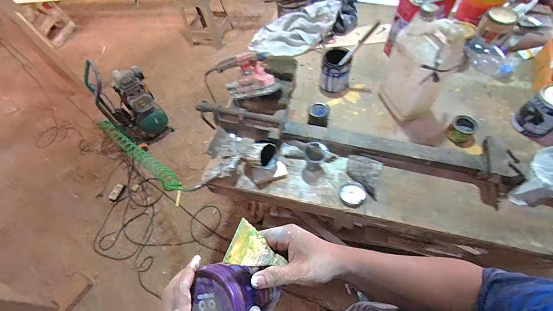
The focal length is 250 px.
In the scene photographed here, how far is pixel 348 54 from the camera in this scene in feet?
2.913

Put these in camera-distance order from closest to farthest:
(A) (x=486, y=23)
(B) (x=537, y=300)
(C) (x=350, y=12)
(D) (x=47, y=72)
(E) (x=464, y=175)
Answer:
(B) (x=537, y=300)
(E) (x=464, y=175)
(A) (x=486, y=23)
(C) (x=350, y=12)
(D) (x=47, y=72)

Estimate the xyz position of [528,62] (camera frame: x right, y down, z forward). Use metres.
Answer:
(0.949, -0.350, 0.934)

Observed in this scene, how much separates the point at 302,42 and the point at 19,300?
1.790m

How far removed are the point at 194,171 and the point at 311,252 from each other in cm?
150.5

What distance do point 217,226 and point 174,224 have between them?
0.884 ft

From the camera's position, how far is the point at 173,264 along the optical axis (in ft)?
4.674

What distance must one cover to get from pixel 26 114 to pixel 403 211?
2.856 metres

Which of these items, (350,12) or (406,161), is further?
(350,12)

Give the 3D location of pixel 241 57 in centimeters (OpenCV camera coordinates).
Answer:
(-11.7, -33.3, 83.8)

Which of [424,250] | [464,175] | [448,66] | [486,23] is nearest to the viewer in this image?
[448,66]

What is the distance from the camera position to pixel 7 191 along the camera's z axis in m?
1.804

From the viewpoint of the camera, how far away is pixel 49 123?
2015mm

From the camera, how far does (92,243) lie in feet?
5.054

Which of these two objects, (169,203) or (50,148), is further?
(50,148)

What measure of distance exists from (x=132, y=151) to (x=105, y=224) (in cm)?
55.6

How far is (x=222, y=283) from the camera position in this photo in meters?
0.334

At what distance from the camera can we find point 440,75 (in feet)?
2.212

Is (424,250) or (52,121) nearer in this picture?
(424,250)

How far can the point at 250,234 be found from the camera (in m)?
0.343

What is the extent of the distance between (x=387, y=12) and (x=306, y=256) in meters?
1.126

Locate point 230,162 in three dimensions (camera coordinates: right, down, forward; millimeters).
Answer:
(-142, 20, 758)

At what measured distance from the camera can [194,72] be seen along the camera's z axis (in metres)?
2.159
